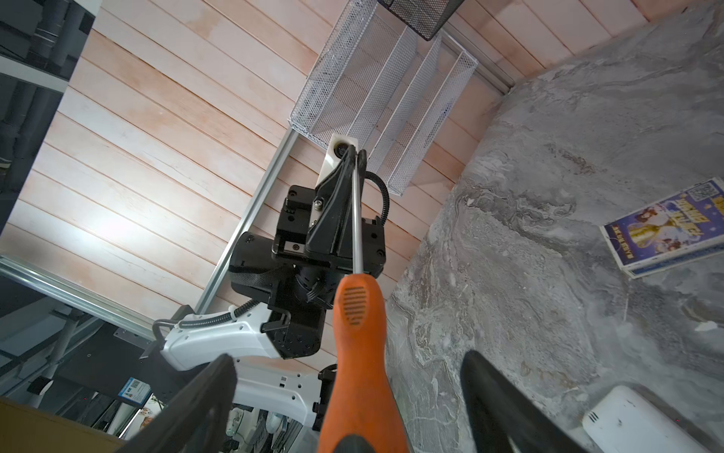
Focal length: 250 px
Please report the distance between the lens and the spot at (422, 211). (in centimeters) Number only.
74.2
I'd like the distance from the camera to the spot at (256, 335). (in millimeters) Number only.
321
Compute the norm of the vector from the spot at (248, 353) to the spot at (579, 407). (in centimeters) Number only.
37.3
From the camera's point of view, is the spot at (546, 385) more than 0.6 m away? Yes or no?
no
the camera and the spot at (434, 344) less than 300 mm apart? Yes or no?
no
